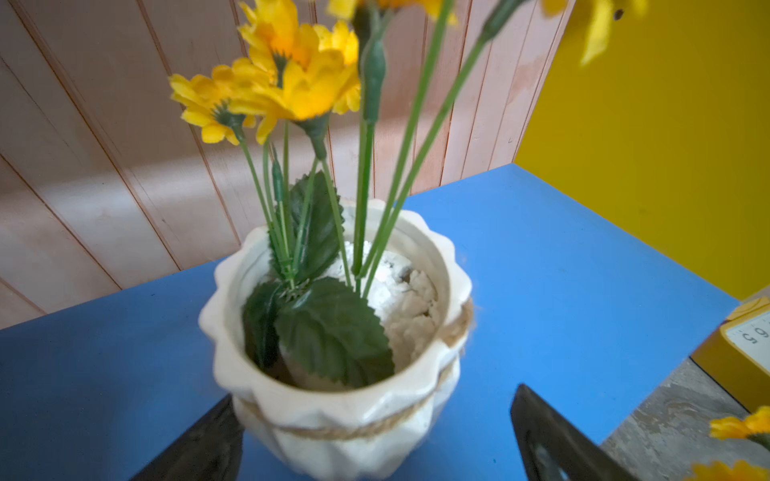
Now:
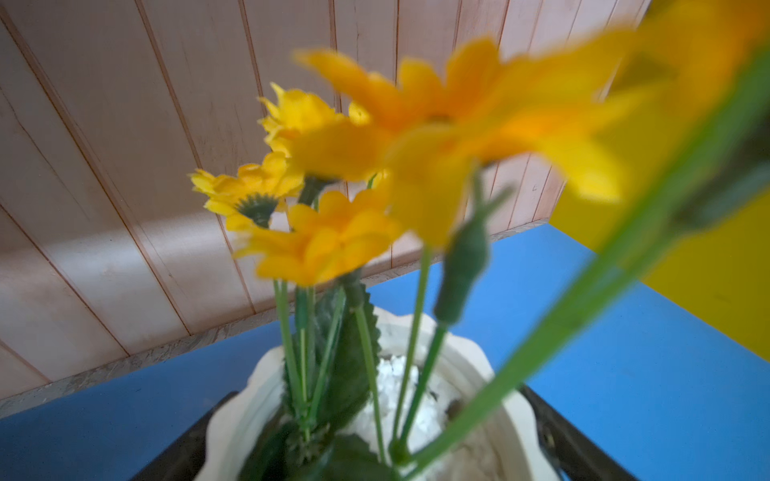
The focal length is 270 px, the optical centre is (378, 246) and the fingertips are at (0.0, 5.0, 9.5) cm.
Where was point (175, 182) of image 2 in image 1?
[162, 128]
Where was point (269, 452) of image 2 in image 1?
[264, 302]
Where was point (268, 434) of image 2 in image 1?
[262, 289]
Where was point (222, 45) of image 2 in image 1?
out of view
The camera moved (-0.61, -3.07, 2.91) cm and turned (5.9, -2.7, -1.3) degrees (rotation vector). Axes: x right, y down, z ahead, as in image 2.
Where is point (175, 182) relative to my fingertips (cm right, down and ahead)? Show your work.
In image 1: (162, 128)
Lens distortion: small, but non-square pixels can throw off triangulation
Estimated depth ≈ 25.0 cm
Right of the camera ≈ -18.8 cm
Down from the camera ≈ -5.5 cm
From the fingertips = (right, down, depth) − fingertips = (-18.8, -5.5, 25.0) − (0.0, 5.0, 9.5) = (-18.8, -10.5, 15.5) cm
Between the fingers? no
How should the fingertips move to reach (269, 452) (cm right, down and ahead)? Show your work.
In image 1: (264, 302)
Lens distortion: small
Without the rotation = (264, 302) rotated by (-5.9, 2.7, 1.3) degrees = (274, 328)
Disparity in y = 328 − 452 = -124 px
Pixels from centre = 328 − 246 = 82 px
Depth = (focal length × move down − pixels from centre × move ahead) ÷ disparity = (270 × (-3.07) − 82 × 2.91) ÷ (-124) = (-828.9 − 238.62) ÷ (-124) = -1067.52 ÷ (-124) = 8.6 cm
Right of the camera ≈ -3.5 cm
Down from the camera ≈ 6.2 cm
From the fingertips = (right, down, depth) − fingertips = (-3.5, 6.2, 8.6) − (0.0, 5.0, 9.5) = (-3.5, 1.2, -0.9) cm
Between the fingers? maybe
